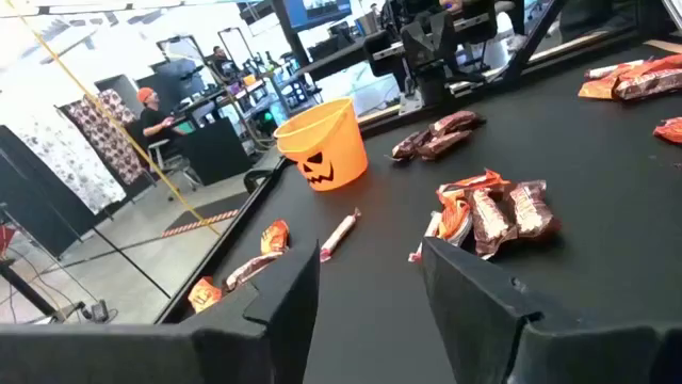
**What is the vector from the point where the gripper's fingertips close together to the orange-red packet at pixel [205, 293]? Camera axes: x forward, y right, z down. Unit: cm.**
31.3, -18.0, 10.2

